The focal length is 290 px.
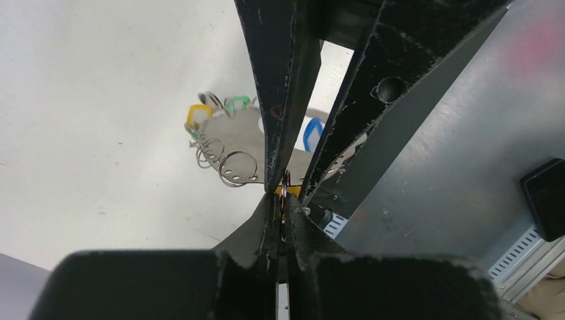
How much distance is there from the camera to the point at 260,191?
49.6cm

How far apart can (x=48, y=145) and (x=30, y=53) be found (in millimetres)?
135

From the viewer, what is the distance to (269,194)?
0.449 feet

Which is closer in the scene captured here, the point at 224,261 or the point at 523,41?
the point at 224,261

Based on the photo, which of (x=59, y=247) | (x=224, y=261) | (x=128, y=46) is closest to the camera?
(x=224, y=261)

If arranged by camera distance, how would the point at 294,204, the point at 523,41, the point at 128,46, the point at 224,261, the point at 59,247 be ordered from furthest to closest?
1. the point at 59,247
2. the point at 523,41
3. the point at 128,46
4. the point at 294,204
5. the point at 224,261

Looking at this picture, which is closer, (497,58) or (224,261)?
(224,261)

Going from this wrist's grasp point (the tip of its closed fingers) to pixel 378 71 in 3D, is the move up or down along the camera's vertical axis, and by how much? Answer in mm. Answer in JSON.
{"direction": "up", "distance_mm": 43}

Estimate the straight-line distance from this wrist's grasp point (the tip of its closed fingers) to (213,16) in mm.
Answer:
348

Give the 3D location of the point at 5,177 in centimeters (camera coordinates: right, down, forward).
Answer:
(-45.0, 2.4, 45.7)

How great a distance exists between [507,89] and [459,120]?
0.289 feet

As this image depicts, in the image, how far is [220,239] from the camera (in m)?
0.522

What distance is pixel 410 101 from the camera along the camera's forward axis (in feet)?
1.504

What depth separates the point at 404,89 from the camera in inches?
3.20

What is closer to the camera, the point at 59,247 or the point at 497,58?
the point at 497,58

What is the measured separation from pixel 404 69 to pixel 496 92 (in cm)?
50.7

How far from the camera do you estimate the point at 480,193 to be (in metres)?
0.530

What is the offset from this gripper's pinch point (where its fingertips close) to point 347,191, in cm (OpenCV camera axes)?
(10.8, 3.2, 35.7)

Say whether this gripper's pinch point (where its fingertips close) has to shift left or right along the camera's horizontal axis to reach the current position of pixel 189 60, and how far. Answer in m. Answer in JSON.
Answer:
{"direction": "left", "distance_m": 0.139}

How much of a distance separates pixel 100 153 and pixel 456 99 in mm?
576

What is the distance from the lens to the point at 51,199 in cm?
47.5

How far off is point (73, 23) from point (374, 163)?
0.490 m

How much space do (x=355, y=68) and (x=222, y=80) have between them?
0.378 meters

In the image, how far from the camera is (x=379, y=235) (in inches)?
21.43

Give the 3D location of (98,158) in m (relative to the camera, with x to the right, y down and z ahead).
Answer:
(-0.300, -0.007, 0.456)

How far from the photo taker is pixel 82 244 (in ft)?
1.668

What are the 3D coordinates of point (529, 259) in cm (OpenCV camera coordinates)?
(50.6, 20.1, 59.5)
